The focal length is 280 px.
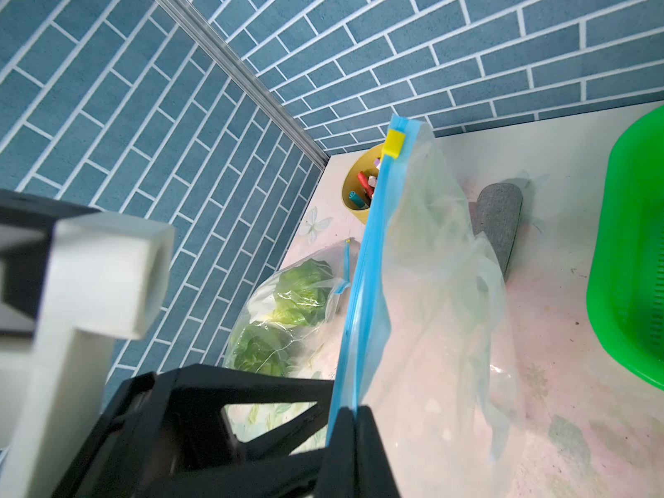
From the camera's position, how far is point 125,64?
1.838 feet

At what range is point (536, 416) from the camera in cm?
29.6

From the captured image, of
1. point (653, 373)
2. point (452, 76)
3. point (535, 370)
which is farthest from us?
point (452, 76)

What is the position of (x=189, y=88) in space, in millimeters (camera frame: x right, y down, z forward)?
(-303, -322, 631)

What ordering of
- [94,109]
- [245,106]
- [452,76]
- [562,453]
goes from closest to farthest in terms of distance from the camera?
1. [562,453]
2. [452,76]
3. [94,109]
4. [245,106]

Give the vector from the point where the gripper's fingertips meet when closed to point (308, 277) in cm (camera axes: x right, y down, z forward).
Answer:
(-4.7, -0.3, 42.7)

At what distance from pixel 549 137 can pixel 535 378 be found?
1.130 ft

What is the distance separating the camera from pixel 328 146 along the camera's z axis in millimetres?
815

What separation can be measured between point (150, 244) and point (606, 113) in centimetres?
57.7

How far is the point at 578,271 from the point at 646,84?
261mm

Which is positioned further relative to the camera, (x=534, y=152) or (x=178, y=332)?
(x=178, y=332)

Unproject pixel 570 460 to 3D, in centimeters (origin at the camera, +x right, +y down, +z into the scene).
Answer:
(24.4, 20.1, 26.5)

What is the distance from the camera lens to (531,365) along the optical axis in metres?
0.318

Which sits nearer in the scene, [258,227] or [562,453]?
[562,453]

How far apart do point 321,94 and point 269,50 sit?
5.18 inches

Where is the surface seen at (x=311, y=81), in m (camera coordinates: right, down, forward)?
(-0.042, -0.343, 0.631)

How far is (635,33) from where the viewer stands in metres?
0.324

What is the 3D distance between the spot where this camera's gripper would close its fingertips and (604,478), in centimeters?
33.4

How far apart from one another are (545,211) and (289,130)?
0.630 metres

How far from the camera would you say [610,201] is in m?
0.256

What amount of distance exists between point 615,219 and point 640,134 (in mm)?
97

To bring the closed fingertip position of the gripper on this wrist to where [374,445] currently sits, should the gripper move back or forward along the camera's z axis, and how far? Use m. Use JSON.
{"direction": "back", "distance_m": 0.020}

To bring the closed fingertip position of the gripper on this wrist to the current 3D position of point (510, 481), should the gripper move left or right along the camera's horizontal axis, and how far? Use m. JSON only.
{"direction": "right", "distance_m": 0.189}

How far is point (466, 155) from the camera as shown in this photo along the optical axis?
516mm

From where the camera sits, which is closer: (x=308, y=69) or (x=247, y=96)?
(x=308, y=69)

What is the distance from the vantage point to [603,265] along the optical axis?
9.45 inches

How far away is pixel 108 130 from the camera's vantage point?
1.810 ft
